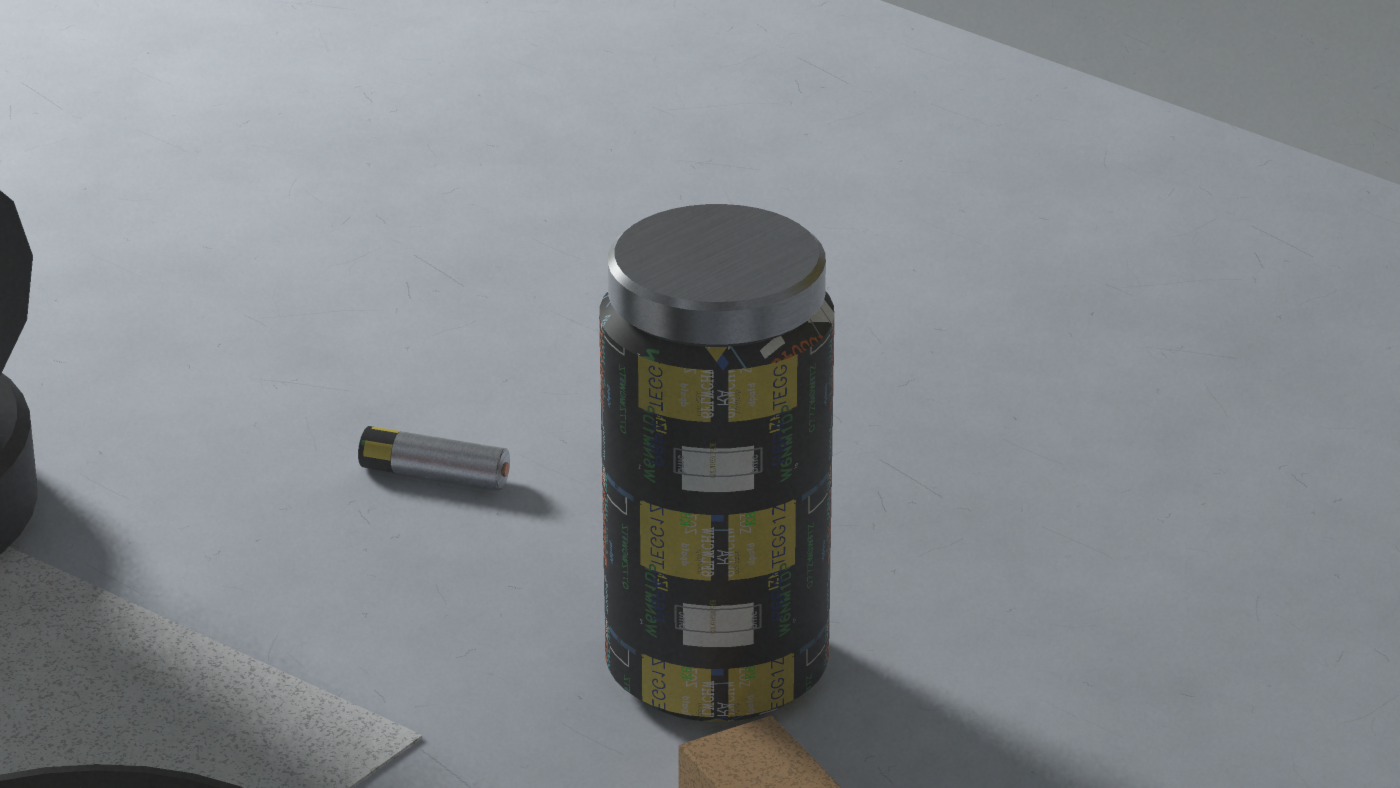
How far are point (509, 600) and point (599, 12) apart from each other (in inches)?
17.50

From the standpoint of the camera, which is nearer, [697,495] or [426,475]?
[697,495]

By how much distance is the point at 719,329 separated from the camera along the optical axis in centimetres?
115.2

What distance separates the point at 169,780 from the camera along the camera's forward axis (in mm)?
1110

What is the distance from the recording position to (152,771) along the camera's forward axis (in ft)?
3.646

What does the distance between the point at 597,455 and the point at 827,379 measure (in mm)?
194

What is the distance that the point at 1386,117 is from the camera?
10.848 ft

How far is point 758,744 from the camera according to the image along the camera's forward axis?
3.876ft

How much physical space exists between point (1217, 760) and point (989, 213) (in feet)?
1.168

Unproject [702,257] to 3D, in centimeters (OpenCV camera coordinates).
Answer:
(0.1, -4.0, 117.3)

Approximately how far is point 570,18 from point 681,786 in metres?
0.549

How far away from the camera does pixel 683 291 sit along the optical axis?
1.155 metres

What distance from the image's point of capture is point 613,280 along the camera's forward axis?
3.832ft

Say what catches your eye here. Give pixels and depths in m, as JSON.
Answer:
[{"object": "battery", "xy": [434, 457], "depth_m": 1.339}]

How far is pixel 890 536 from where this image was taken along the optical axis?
1.317 meters

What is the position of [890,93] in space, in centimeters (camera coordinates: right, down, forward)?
(7.6, -12.1, 160.1)

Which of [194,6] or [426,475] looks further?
[194,6]
